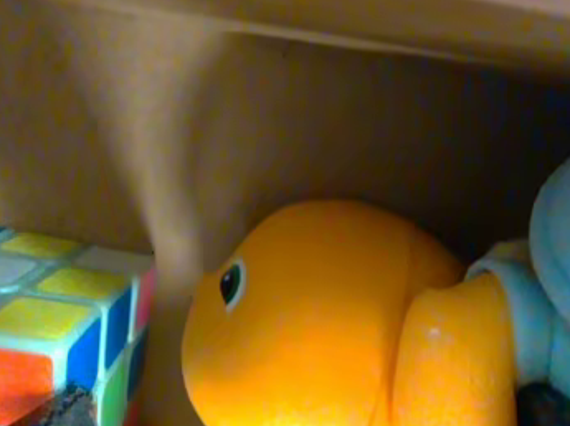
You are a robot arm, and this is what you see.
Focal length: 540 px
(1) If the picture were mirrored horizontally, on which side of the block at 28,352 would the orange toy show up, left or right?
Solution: left
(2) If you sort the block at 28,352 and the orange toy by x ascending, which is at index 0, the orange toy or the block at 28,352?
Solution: the block
